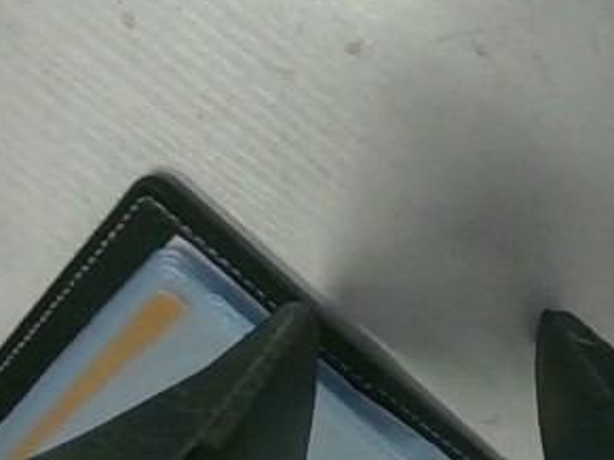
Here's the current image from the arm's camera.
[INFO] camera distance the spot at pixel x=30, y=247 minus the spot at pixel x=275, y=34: 4.6 cm
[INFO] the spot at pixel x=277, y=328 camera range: 13.2 cm
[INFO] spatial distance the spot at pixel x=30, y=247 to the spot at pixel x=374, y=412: 7.9 cm
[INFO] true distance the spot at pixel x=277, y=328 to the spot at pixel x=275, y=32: 4.7 cm
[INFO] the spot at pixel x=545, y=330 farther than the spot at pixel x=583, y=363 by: 2.9 cm
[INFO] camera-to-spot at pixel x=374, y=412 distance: 16.0 cm
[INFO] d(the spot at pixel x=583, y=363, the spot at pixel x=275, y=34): 7.1 cm
